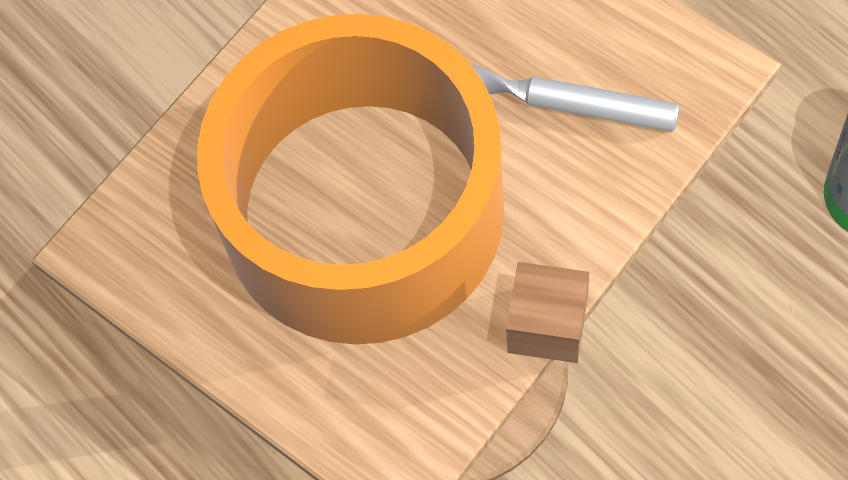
<question>Along the viewing direction, how far away is the cube seen at (547, 312)? A rough figure will do. Reply in plain English.</question>
<answer>Approximately 55 centimetres.</answer>
<question>How far away from the viewer does the surface at (486, 453) sit? A rough figure will do. Reply in plain English.</question>
<answer>The camera is 77 centimetres from the surface at (486, 453).</answer>
<question>Find the depth of the surface at (508, 335). A rough figure will do. Reply in plain English.</question>
<answer>Depth: 56 centimetres.</answer>
